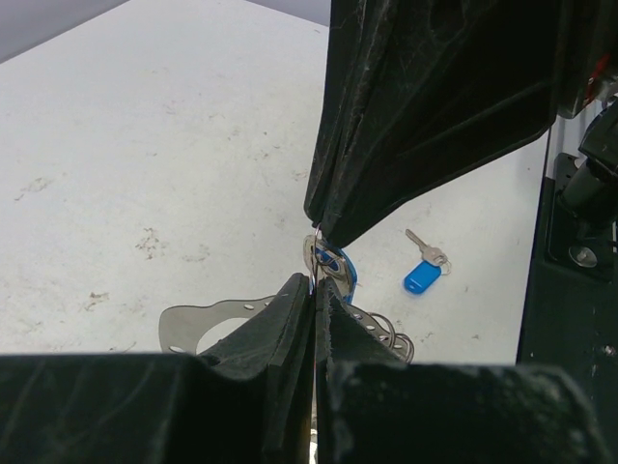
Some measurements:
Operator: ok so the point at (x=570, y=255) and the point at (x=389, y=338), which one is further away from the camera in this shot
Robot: point at (x=570, y=255)
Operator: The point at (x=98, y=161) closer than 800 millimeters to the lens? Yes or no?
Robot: yes
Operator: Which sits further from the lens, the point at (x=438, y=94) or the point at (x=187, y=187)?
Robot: point at (x=187, y=187)
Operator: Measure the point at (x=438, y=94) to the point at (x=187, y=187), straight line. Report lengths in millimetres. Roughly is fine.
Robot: 384
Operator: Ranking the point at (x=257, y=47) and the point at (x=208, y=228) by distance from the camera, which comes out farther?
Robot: point at (x=257, y=47)
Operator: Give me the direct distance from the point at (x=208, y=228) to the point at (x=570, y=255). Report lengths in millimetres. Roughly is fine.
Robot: 382
